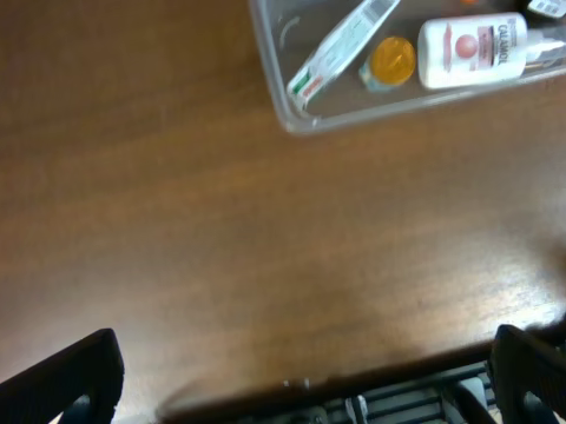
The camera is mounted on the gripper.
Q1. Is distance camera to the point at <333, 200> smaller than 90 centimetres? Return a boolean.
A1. true

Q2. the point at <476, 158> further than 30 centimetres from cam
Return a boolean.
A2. true

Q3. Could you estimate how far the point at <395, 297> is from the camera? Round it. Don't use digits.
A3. forty-one centimetres

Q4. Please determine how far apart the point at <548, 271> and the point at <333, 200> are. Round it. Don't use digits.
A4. twenty-six centimetres

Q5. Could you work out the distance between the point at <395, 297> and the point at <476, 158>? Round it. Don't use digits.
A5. seventeen centimetres

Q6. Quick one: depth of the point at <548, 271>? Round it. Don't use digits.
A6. forty centimetres

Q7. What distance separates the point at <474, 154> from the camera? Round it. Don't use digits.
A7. thirty-nine centimetres

